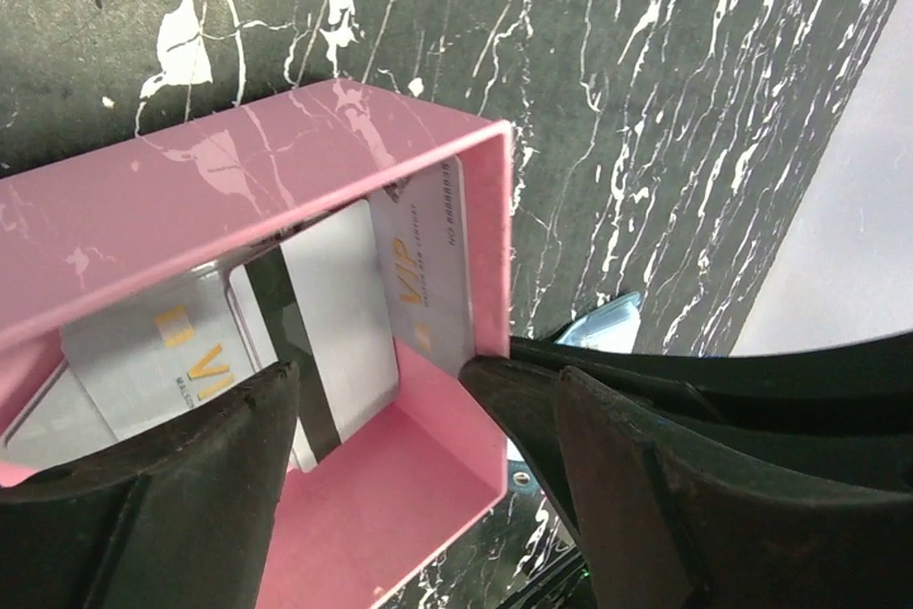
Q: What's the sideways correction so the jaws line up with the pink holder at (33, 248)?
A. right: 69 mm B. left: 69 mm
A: B
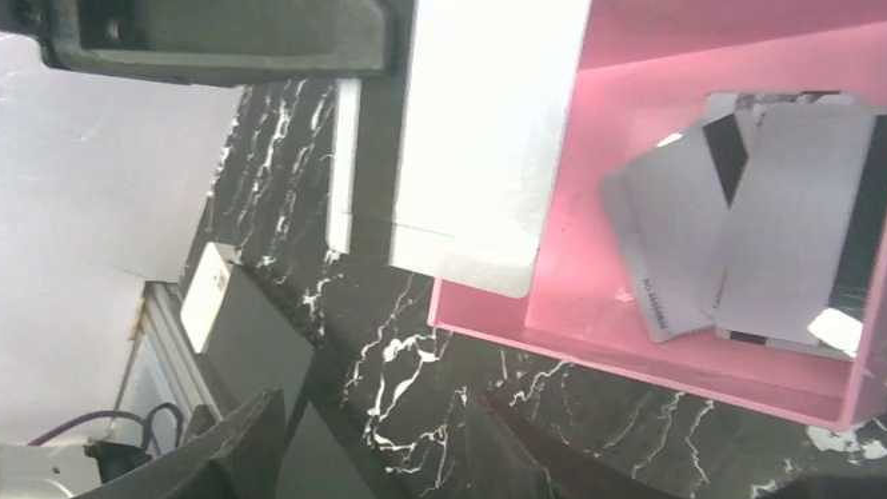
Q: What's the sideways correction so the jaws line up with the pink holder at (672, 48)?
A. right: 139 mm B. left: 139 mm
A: A
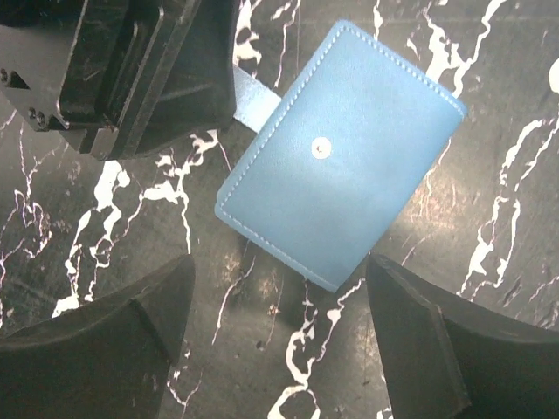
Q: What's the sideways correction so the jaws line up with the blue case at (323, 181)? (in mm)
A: right: 20 mm
